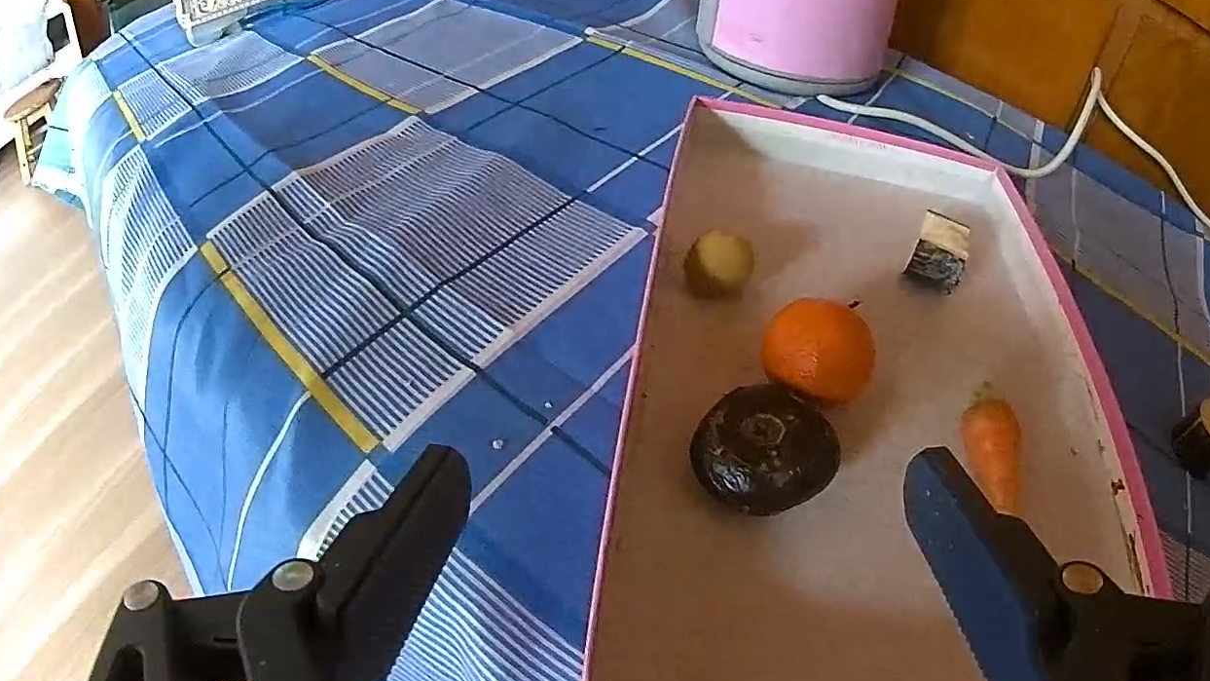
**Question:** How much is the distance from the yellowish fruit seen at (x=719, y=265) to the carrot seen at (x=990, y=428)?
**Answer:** ~4.7 inches

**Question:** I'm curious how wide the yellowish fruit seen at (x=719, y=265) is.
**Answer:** About 1.1 inches across.

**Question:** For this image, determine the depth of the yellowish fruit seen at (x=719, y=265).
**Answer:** 9.1 inches, roughly.

